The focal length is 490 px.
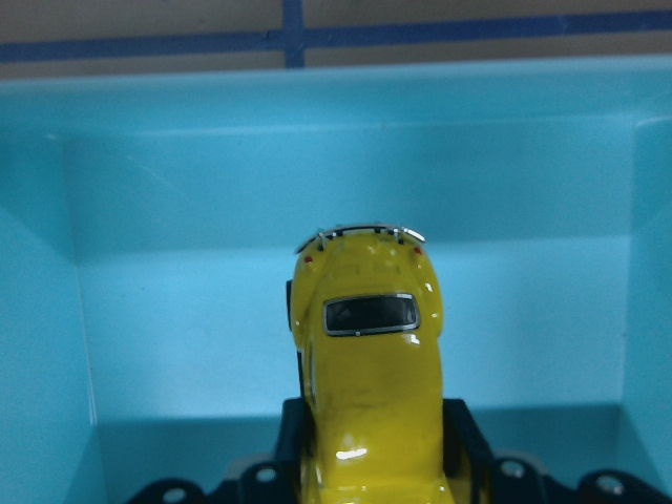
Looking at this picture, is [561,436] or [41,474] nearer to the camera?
[41,474]

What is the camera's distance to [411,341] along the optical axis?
137mm

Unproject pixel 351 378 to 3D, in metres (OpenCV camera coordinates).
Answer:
(0.002, 0.036, 0.135)

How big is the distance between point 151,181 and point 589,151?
0.227m

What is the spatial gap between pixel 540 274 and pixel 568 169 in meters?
0.057

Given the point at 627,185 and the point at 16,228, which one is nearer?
the point at 16,228

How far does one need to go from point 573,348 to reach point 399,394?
176 mm

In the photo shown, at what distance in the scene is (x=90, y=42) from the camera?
250 millimetres

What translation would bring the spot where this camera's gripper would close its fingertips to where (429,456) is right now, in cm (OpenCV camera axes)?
(1.4, -0.2, -2.3)

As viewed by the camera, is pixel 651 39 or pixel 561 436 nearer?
pixel 651 39

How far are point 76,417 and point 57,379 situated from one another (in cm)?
3.0

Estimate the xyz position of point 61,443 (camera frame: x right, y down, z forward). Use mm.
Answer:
(-149, 104, 256)

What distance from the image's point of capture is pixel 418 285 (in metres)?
0.143

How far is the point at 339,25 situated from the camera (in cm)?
24.7

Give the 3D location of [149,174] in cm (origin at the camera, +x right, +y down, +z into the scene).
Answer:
(-10.1, -3.9, 25.3)

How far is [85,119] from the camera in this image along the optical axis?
9.10 inches

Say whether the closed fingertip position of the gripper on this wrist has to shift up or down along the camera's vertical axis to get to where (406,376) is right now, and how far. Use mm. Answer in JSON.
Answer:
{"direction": "up", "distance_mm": 24}

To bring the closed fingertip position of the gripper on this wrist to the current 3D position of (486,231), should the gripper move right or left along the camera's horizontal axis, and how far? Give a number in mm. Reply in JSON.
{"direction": "right", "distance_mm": 65}

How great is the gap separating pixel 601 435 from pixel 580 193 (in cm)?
14.0

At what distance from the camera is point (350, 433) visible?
134 mm

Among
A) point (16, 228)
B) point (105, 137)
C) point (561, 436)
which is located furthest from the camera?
point (561, 436)

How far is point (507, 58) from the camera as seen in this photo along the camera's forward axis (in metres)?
0.245

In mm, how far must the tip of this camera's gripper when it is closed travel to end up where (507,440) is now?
154

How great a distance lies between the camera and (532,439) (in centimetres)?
27.8

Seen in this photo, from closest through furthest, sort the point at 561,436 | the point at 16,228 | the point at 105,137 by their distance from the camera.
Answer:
the point at 16,228
the point at 105,137
the point at 561,436

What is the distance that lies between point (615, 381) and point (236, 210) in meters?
0.231

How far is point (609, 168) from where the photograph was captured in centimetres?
25.0
